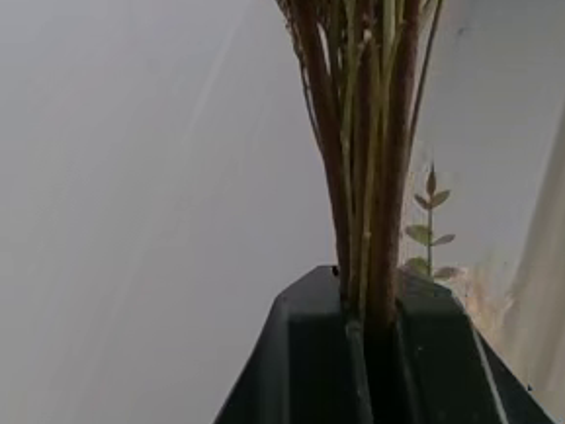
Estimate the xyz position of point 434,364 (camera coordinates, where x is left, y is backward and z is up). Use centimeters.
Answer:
(-1.4, -6.9, -1.4)

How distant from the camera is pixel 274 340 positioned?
2.90 inches

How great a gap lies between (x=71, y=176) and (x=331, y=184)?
2.381ft

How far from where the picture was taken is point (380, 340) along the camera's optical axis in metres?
0.078

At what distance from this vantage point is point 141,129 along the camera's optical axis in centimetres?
85.2

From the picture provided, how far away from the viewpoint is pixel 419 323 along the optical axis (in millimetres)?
74

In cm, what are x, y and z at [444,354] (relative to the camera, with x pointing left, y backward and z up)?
(-1.5, -7.0, -1.3)

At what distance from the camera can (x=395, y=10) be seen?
0.257ft

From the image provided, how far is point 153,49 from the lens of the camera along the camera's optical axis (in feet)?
2.741

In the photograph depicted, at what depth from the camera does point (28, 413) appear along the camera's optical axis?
31.34 inches

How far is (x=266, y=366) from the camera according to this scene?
0.233 ft

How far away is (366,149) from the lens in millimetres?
79

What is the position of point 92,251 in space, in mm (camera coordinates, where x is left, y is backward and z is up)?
(205, -827, -43)
